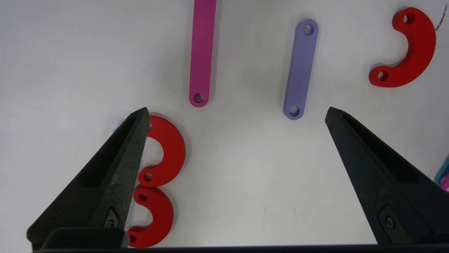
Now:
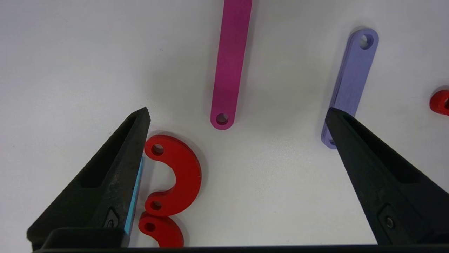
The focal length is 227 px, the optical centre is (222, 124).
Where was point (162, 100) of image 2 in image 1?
[149, 85]
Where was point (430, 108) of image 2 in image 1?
[370, 82]
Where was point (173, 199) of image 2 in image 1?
[162, 170]
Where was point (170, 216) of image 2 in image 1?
[159, 187]
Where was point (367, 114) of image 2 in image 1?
[319, 89]
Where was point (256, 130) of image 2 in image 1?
[228, 107]
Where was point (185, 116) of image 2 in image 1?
[168, 98]
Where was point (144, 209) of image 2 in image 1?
[138, 182]
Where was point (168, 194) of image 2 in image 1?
[157, 167]
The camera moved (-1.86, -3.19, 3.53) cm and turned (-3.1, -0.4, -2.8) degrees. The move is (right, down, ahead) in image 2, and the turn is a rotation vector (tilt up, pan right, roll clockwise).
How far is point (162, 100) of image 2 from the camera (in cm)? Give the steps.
Match in image 1: (149, 85)
Lens distortion: small
With the camera's turn undone = (149, 85) rotated by (3.1, 0.4, 2.8) degrees = (152, 69)
Shift in y = 69 - 100 = -31 px
Pixels from centre = 69 - 124 = -55 px
Depth = (focal length * move down - pixels from centre * move ahead) / shift = (227 * (-3.19) - (-55) * 3.53) / (-31) = (-724.13 - (-194.15)) / (-31) = -529.98 / (-31) = 17.1 cm
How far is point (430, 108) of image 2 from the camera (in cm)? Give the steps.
Match in image 1: (370, 82)
Lens distortion: small
With the camera's turn undone = (370, 82) rotated by (3.1, 0.4, 2.8) degrees = (376, 76)
Shift in x = 376 - 430 = -54 px
Pixels from centre = 376 - 222 = 154 px
Depth = (focal length * move right - pixels from centre * move ahead) / shift = (227 * (-1.86) - 154 * 3.53) / (-54) = (-422.22 - 543.62) / (-54) = -965.84 / (-54) = 17.9 cm
